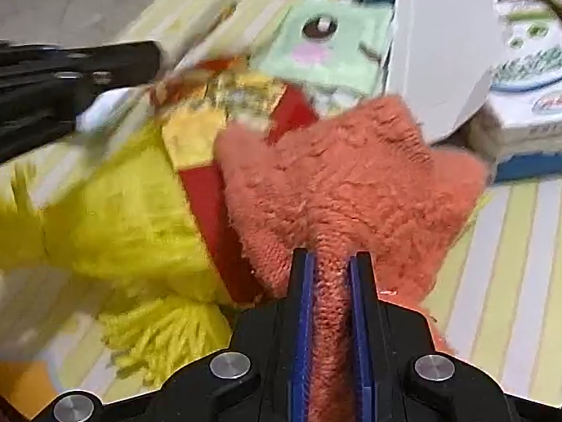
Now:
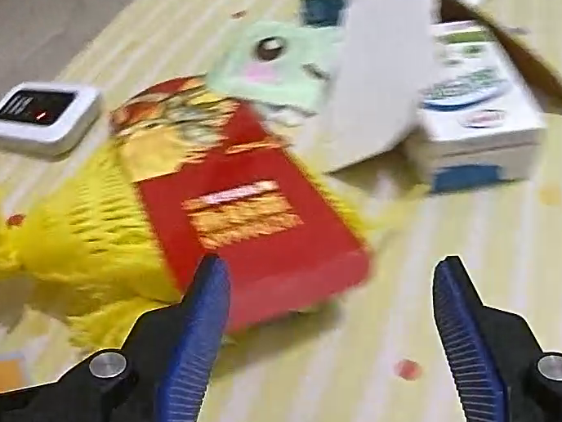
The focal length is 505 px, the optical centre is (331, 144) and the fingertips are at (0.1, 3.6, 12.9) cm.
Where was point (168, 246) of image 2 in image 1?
[212, 240]
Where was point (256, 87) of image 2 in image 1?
[305, 68]
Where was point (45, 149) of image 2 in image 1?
[81, 136]
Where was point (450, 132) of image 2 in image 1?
[518, 117]
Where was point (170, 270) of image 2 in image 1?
[214, 266]
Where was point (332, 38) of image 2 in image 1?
[385, 17]
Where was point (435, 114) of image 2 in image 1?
[503, 97]
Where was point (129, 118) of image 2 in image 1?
[171, 97]
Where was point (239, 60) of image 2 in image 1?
[288, 40]
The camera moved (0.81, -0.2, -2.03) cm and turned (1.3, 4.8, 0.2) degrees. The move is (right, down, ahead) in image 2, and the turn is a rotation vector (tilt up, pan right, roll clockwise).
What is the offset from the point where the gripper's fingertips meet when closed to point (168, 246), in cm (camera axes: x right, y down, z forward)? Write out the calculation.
Match in image 1: (212, 240)
Lens distortion: small
With the camera's turn undone = (212, 240) rotated by (-1.3, -4.8, -0.2) degrees = (166, 255)
Shift in y = 255 - 246 = 9 px, too small to triangulate
Estimated depth: about 19.1 cm
Right of the camera: about -6.5 cm
Down from the camera: about 4.0 cm
Offset = (right, down, depth) - fingertips = (-6.5, 4.0, 19.1) - (0.1, 3.6, 12.9) = (-6.6, 0.4, 6.2) cm
Between the fingers? no
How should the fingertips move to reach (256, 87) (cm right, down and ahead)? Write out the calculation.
Match in image 1: (305, 68)
Lens distortion: small
With the camera's turn undone = (305, 68) rotated by (-1.3, -4.8, -0.2) degrees = (262, 79)
Shift in y = 79 - 87 = -8 px, too small to triangulate
Estimated depth: about 31.8 cm
Right of the camera = (x - centre x) * depth / focal length = (256 - 331) * 31.8 / 505 = -4.7 cm
Down from the camera = (y - centre y) * depth / focal length = (87 - 144) * 31.8 / 505 = -3.6 cm
Offset = (right, down, depth) - fingertips = (-4.7, -3.6, 31.8) - (0.1, 3.6, 12.9) = (-4.8, -7.2, 18.9) cm
Between the fingers? no
